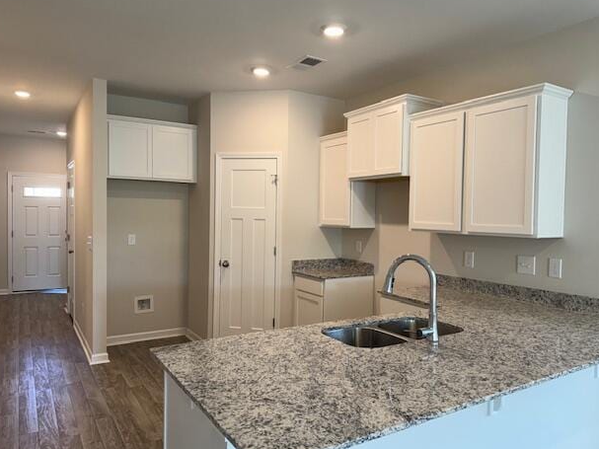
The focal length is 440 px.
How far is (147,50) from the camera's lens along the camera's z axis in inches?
127

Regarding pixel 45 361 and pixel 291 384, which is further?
pixel 45 361

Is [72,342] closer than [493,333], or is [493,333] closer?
[493,333]

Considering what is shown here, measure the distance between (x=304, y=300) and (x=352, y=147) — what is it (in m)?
1.47

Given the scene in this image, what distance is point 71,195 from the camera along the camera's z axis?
18.6ft

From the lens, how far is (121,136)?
4.30 m

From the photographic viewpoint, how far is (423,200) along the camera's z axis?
3.09 meters

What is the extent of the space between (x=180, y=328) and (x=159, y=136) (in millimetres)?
2151

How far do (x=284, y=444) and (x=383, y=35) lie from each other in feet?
8.47

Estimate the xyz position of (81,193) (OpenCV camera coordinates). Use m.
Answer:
(-2.37, -0.33, 4.76)

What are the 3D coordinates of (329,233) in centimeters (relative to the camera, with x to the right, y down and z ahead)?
(30, 9, 445)

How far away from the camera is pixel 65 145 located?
7.62 m

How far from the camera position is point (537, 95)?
244cm

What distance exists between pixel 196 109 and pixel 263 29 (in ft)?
6.90

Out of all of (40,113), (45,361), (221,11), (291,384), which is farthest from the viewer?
(40,113)

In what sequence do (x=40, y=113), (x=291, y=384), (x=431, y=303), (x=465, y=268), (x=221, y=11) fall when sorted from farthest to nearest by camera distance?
(x=40, y=113)
(x=465, y=268)
(x=221, y=11)
(x=431, y=303)
(x=291, y=384)

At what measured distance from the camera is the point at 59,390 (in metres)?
3.45

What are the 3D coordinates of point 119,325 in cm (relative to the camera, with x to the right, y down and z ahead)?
(-193, 108, 471)

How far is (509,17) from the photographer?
8.34ft

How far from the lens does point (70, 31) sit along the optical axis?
2.89 meters

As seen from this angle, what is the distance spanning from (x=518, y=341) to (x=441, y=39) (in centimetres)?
202

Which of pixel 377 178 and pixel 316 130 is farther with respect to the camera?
pixel 316 130

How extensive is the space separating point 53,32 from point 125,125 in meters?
1.43
